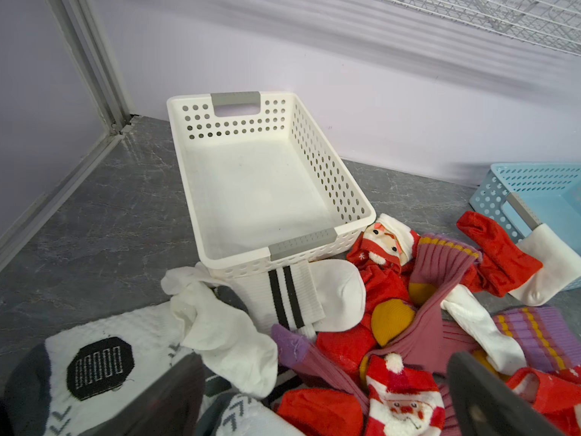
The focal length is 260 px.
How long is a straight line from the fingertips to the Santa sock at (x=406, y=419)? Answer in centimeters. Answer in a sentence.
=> Right now, the Santa sock at (x=406, y=419) is 19.1 centimeters from the gripper tips.
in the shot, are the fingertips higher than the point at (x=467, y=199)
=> No.
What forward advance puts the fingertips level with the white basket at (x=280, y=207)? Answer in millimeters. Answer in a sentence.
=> In the pointing direction, the distance still to close between the jaws and the white basket at (x=280, y=207) is 311 millimeters.
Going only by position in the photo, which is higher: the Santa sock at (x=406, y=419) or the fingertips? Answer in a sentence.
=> The fingertips are higher in the photo.
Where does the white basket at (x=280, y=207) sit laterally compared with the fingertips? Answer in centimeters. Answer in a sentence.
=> The lateral offset of the white basket at (x=280, y=207) from the gripper fingertips is 6.2 centimeters left.
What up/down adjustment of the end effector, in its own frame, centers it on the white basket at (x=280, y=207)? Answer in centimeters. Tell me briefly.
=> Go 7.3 centimeters down.
